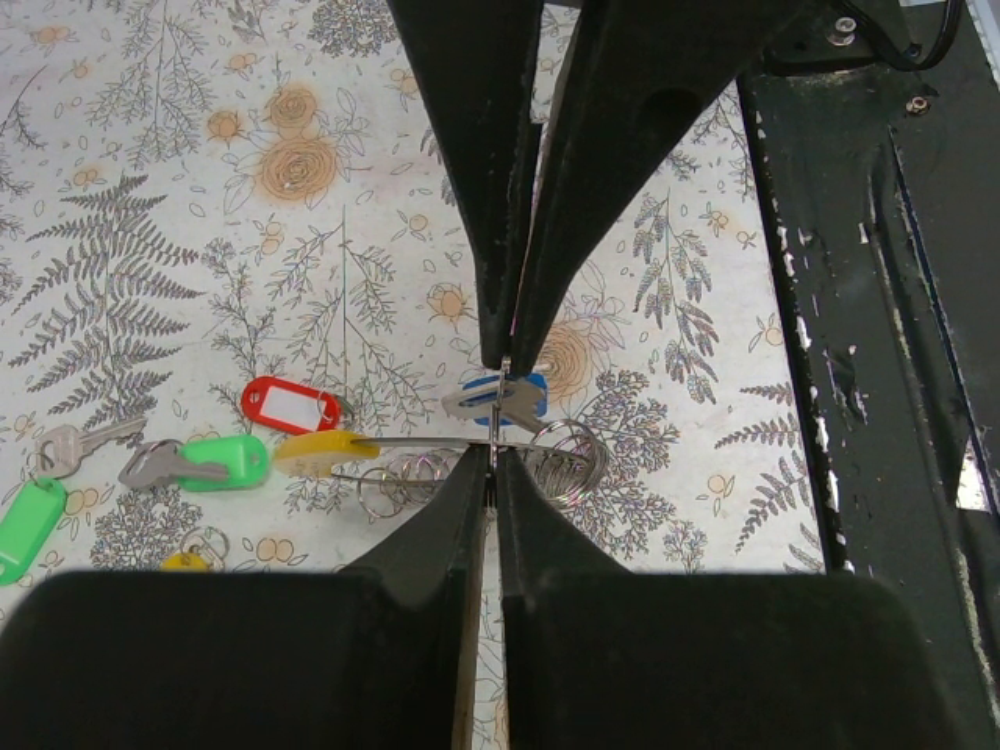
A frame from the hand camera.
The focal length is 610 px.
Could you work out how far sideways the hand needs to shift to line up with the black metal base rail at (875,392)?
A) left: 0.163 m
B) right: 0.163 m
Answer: B
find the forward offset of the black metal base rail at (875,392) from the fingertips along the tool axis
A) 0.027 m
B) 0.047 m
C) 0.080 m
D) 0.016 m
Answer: C
